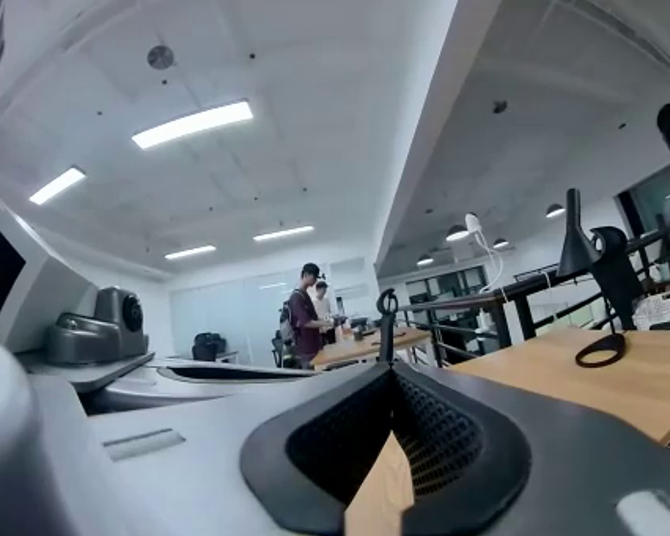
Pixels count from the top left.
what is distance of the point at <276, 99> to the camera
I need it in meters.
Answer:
Around 2.450 meters.
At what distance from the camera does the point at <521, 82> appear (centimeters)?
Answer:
Around 188.9 centimeters.
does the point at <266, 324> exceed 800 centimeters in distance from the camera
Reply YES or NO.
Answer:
NO.
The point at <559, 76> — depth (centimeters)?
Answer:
Around 162.4 centimeters.
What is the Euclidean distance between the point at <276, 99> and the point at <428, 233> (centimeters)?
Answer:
Around 492.4 centimeters.
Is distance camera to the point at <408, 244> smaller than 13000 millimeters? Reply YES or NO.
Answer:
YES.
